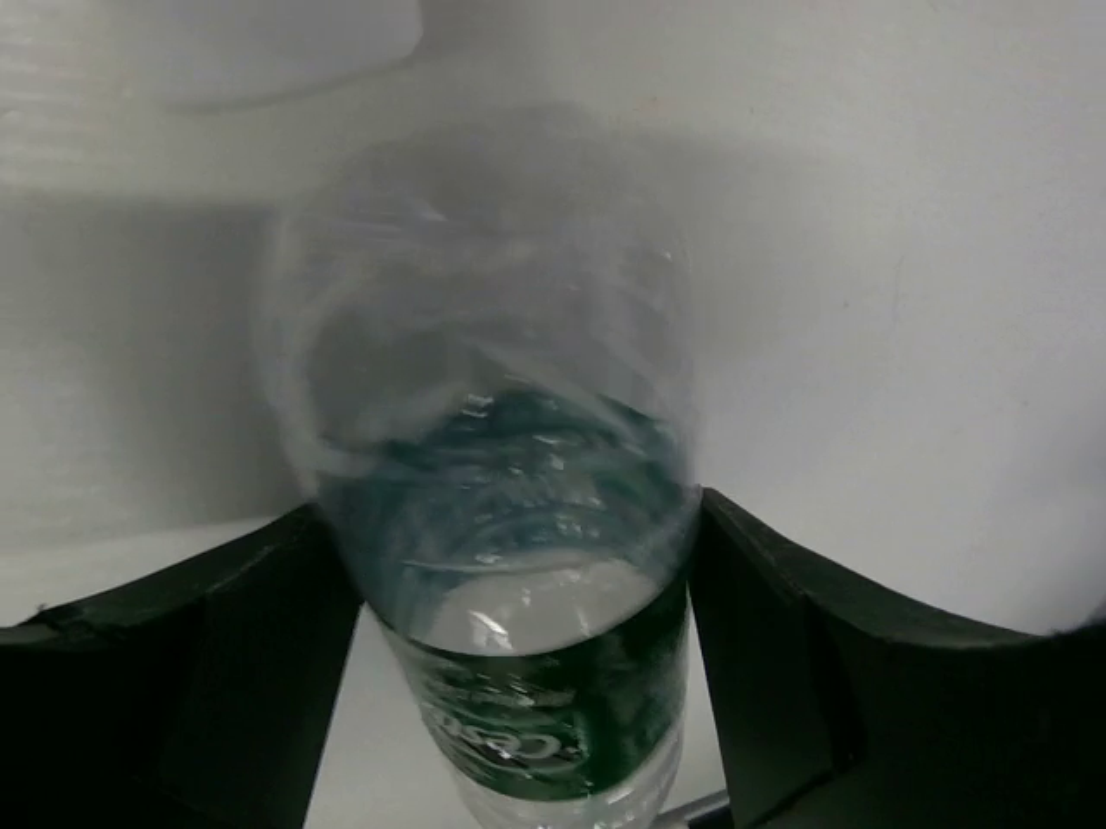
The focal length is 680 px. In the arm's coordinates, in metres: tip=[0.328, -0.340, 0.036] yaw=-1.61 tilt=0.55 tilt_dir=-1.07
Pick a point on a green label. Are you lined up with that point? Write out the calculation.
Green label: pixel (559, 724)
Spot straight below the gripper: (525, 496)
Error right in the image ~ -0.016 m (measured in the arm's xy plane; from this camera angle, the point appears right of the landing spot)
Error up in the image ~ -0.011 m
Image right, in the arm's axes = (cos(yaw), sin(yaw)) = (cos(-1.61), sin(-1.61)) = (-0.039, -0.999)
Image up, in the arm's axes = (-sin(yaw), cos(yaw)) = (0.999, -0.039)
Move = error right * image right + error up * image up = -0.016 * (-0.039, -0.999) + (-0.011) * (0.999, -0.039) = (-0.010, 0.016) m
New position = tip + move = (0.328, -0.340) + (-0.010, 0.016) = (0.318, -0.324) m
Length of the move = sqrt((-0.010)**2 + 0.016**2) = 0.019 m
Lined up (within 0.02 m)? 0.019 < 0.02, so yes
